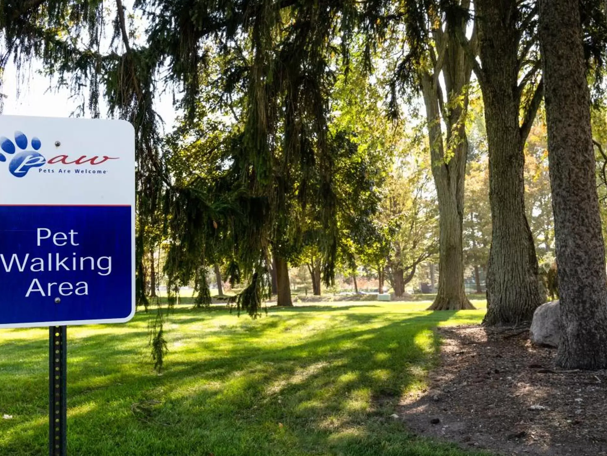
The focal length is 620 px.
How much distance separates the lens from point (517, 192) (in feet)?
31.0

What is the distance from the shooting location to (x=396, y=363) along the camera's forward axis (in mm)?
7529

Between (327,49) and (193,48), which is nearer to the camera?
(193,48)

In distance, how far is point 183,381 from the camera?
6960 millimetres

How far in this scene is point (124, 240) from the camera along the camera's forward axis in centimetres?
245

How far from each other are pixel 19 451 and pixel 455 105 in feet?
32.6

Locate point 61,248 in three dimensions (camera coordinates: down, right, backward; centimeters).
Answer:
(8, -93, -233)

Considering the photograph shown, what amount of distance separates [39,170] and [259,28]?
391 cm

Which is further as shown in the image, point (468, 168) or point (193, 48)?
point (468, 168)

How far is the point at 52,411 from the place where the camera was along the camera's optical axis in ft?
7.67

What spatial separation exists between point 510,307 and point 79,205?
8.15m

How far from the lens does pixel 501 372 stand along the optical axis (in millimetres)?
6686

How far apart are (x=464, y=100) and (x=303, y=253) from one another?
26.4 ft

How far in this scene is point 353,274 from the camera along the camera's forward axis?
2315 cm

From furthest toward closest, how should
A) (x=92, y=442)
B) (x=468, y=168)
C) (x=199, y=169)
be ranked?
(x=468, y=168), (x=199, y=169), (x=92, y=442)

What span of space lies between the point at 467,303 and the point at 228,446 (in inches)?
504

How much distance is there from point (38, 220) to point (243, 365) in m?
6.00

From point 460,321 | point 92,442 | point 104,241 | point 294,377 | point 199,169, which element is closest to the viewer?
point 104,241

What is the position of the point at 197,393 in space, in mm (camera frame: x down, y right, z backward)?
(1705, -1097, -6357)

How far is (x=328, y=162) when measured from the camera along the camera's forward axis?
6.72m

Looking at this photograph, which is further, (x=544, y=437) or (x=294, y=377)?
(x=294, y=377)

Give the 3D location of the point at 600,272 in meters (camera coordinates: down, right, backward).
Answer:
(0.46, 3.08, -6.55)

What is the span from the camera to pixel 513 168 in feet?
31.1
